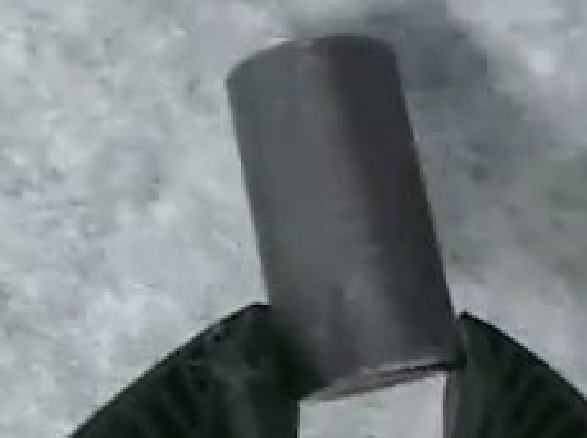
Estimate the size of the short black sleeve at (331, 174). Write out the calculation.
Real size ≈ 3.5 cm
Endpoints: (301, 40), (378, 385)
Size in pixels = √((378 − 301)² + (385 − 40)²) = 353 px
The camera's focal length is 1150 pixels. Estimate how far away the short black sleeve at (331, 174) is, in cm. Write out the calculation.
Depth = focal length × real size / size in pixels = 1150 × 3.5 / 353 = 11.4 cm
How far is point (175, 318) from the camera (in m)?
0.150
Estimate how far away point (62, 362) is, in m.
0.155
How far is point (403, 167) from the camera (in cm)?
11.7
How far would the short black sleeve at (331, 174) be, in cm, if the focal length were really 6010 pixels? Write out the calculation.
Depth = focal length × real size / size in pixels = 6010 × 3.5 / 353 = 59.6 cm
